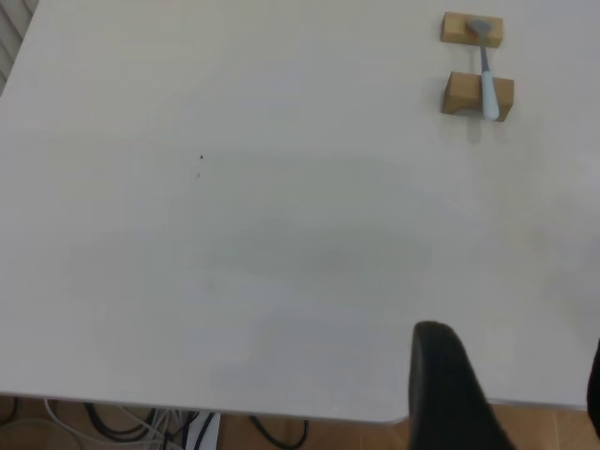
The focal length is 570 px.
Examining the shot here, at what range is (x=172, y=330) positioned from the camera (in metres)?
0.486

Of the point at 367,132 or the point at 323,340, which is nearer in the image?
the point at 323,340

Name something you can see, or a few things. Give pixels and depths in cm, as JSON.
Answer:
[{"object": "spoon", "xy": [487, 79], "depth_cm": 55.6}]

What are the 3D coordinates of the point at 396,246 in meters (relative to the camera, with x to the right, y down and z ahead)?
(0.081, 0.013, 0.519)

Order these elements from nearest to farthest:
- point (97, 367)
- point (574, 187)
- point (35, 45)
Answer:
point (97, 367), point (574, 187), point (35, 45)

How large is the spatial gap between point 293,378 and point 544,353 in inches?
8.11

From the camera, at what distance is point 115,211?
0.537 meters

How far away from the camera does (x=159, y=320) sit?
0.490m

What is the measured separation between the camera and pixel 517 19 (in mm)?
644

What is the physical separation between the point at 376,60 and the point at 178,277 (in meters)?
0.313

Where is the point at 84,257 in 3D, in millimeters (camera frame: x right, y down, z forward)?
(-198, 23, 516)

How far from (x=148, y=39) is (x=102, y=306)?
306 mm

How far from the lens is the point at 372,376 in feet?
1.535

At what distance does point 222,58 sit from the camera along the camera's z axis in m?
0.620

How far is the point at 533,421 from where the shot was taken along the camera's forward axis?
4.314 feet

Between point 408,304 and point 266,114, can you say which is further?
point 266,114

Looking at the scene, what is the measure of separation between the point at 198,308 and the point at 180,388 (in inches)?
2.65

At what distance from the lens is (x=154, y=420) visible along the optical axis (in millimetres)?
1308
